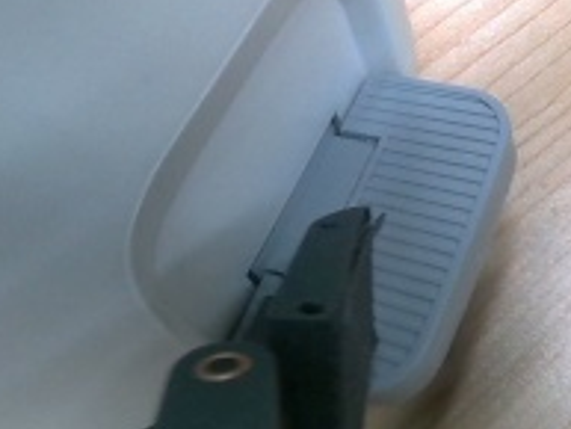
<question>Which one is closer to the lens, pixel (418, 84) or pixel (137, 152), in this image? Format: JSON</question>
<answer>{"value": "pixel (137, 152)"}</answer>
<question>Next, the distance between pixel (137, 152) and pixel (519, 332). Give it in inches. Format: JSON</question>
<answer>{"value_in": 3.5}</answer>
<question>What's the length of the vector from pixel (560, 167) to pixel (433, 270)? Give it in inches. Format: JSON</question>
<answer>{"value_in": 2.1}</answer>
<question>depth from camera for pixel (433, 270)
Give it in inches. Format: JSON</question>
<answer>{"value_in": 4.5}</answer>
